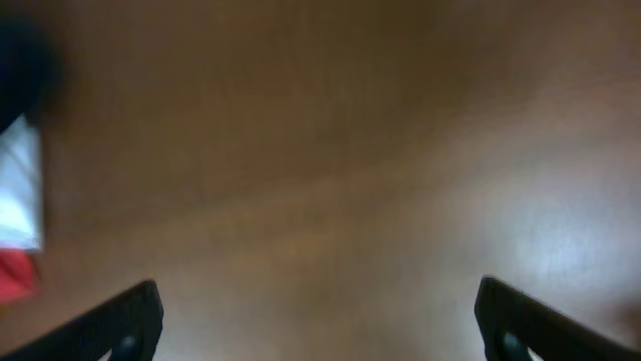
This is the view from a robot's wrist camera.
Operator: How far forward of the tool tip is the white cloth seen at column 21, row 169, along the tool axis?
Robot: Close to 20.2 cm.
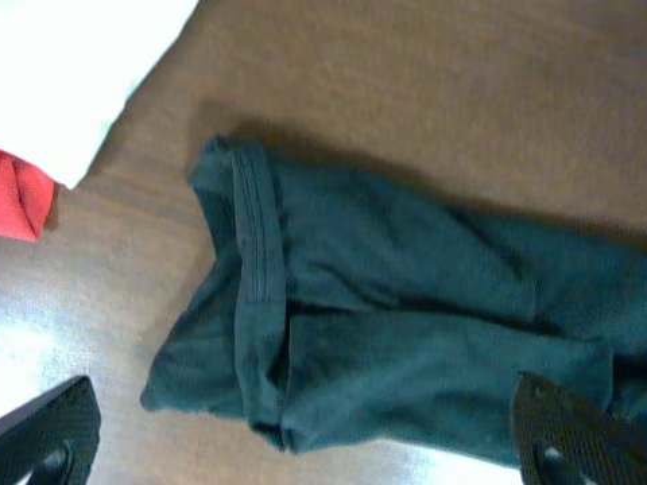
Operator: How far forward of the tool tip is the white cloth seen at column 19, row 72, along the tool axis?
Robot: Close to 16.0 cm.
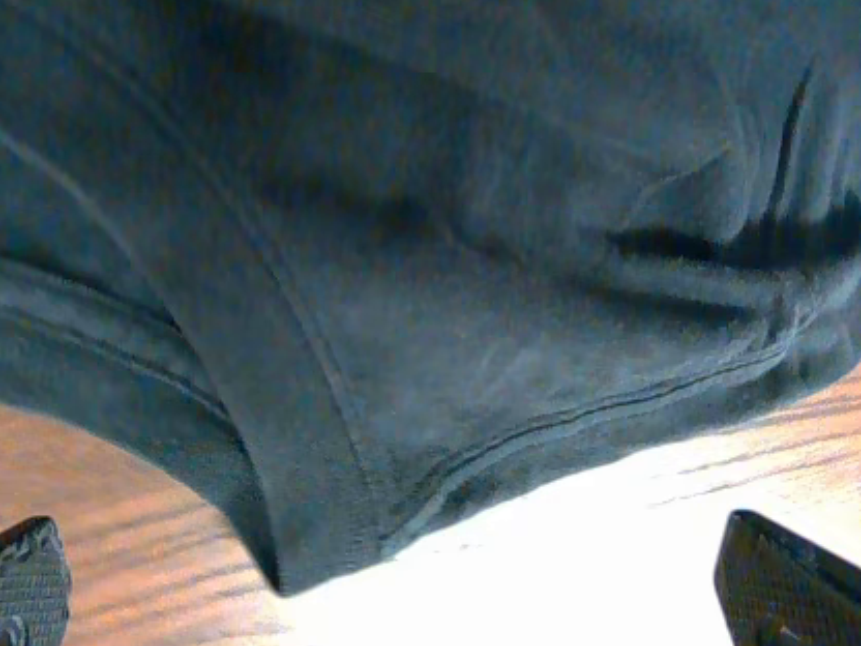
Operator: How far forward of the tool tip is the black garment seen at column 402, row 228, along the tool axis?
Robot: Close to 7.0 cm.
